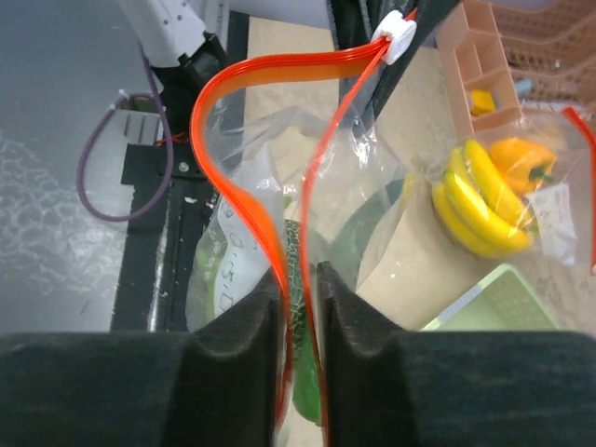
the depth at the surface at [555, 43]? Answer in a sentence.
=> In camera coordinates, the surface at [555, 43] has a depth of 27.0 inches.
the depth at the surface at [541, 178]? Answer in a sentence.
=> In camera coordinates, the surface at [541, 178] has a depth of 19.5 inches.
the depth at the surface at [529, 183]? Answer in a sentence.
=> In camera coordinates, the surface at [529, 183] has a depth of 19.8 inches.
